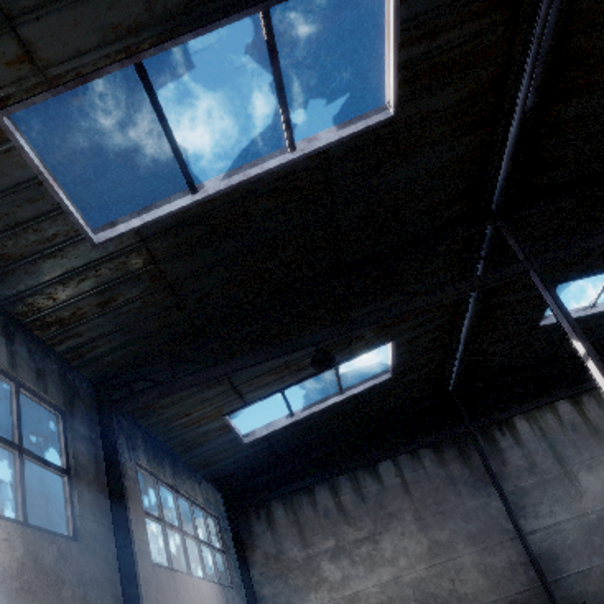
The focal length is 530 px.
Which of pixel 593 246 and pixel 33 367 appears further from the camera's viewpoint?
pixel 593 246

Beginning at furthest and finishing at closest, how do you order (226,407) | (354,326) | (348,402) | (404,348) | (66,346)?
(348,402) > (404,348) > (226,407) > (354,326) > (66,346)

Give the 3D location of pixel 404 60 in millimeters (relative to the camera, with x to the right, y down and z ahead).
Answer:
(1268, -2912, 7147)

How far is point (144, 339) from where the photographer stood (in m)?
9.03

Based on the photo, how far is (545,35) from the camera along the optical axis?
24.4ft

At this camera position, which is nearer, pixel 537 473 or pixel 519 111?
pixel 519 111

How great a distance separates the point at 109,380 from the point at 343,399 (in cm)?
662

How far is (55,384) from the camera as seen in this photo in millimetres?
7904

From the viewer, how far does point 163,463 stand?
11435 millimetres

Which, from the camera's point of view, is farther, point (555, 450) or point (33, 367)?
point (555, 450)

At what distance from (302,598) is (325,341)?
908cm

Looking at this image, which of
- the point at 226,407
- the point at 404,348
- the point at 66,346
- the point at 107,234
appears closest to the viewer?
the point at 107,234

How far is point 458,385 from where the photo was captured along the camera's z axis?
1672 centimetres

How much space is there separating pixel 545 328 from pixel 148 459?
11.0m

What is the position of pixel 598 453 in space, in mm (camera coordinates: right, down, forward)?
(8808, 4556, 15047)

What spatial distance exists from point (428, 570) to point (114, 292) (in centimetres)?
1161

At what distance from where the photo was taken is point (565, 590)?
1308cm

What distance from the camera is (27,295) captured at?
291 inches

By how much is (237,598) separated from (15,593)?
9499mm

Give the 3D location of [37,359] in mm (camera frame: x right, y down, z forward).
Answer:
(-3866, 890, 7670)

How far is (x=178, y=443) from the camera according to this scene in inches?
484

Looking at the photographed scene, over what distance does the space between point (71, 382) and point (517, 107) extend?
26.8ft

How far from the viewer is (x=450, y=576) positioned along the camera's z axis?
44.9 ft
